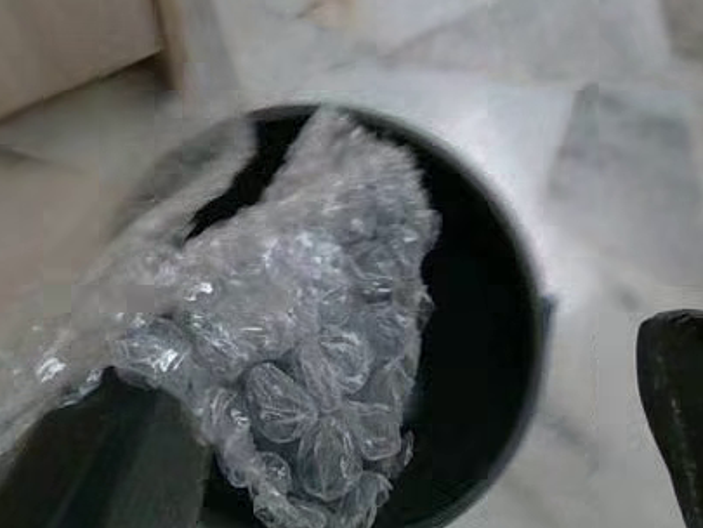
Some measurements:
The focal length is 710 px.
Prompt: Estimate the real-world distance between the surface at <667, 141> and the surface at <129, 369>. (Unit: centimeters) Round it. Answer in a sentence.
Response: The Euclidean distance from the surface at <667, 141> to the surface at <129, 369> measures 89 centimeters.

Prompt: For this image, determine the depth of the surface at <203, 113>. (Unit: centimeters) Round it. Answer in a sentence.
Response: From where the picture was taken, the surface at <203, 113> is about 79 centimeters away.

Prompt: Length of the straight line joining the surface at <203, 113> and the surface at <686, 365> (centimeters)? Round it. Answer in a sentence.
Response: The estimated distance from the surface at <686, 365> to the surface at <203, 113> is 75 centimeters.

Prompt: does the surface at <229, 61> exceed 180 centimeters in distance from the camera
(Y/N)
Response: N

